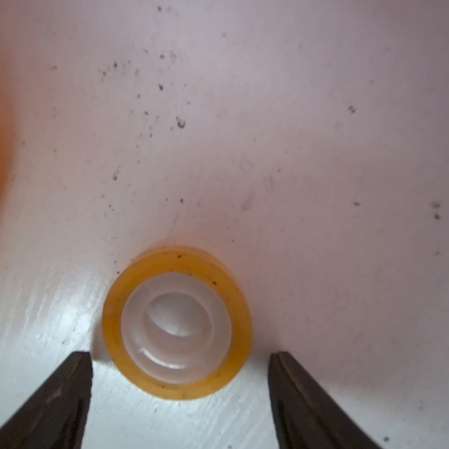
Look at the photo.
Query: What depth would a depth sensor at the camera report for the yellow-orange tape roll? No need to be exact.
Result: 9 cm
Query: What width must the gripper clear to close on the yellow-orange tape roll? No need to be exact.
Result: 5 cm
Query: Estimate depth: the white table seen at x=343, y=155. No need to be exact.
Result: 8 cm
